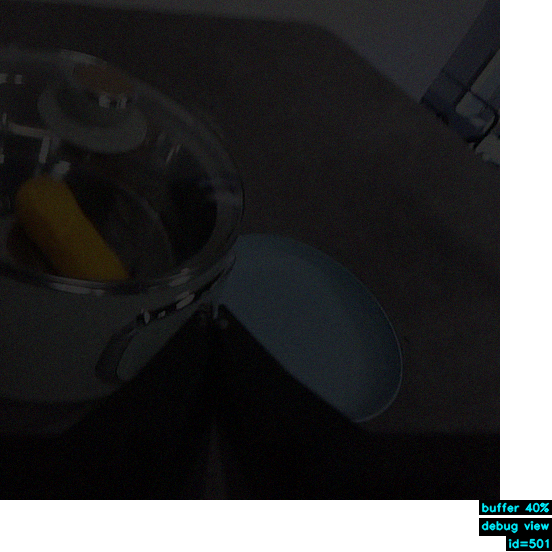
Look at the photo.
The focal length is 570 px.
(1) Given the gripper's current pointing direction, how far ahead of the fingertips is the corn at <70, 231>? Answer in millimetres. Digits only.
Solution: 251
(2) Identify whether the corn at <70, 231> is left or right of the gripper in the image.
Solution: left
